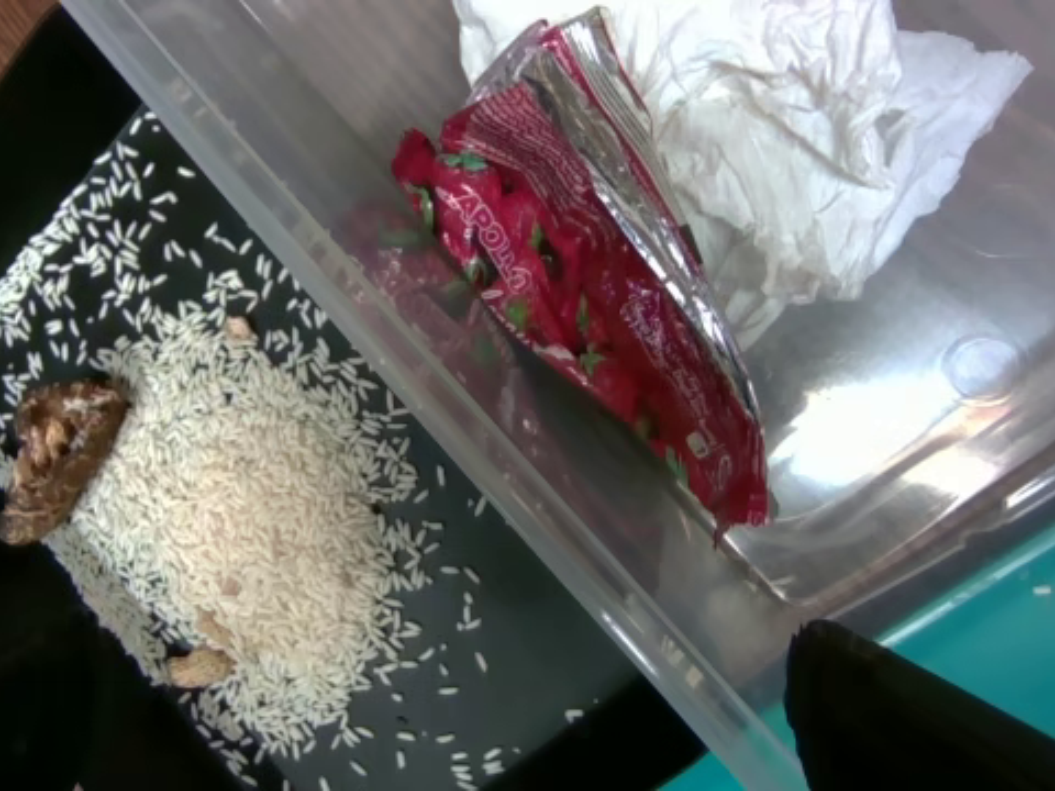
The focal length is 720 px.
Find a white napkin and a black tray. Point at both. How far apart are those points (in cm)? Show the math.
White napkin: at (823, 110), depth ≈ 16.3 cm
Black tray: at (60, 106), depth ≈ 22.6 cm
Offset in the image plane ≈ 21.2 cm
Depth offset = 22.6 − 16.3 = 6.3 cm
Distance = √(offset in the image plane² + depth offset²) = √(21.2² + 6.3²) = 22.1 cm
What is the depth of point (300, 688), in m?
0.248
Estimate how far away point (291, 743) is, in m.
0.252
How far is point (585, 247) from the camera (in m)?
0.169
